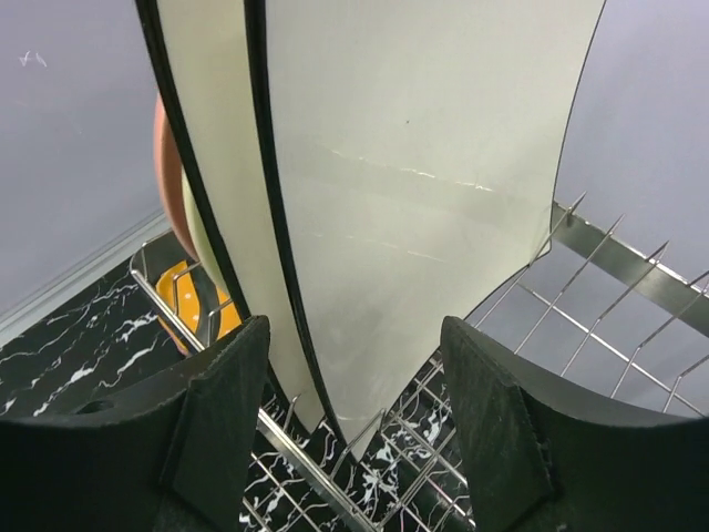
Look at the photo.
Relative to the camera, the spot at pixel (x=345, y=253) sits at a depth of 15.6 centimetres.
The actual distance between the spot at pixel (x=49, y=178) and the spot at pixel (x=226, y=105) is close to 62.7 centimetres.
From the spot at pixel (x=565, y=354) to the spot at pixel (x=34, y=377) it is 70.8 centimetres.
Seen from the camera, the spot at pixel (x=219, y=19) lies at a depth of 10.5 centimetres.
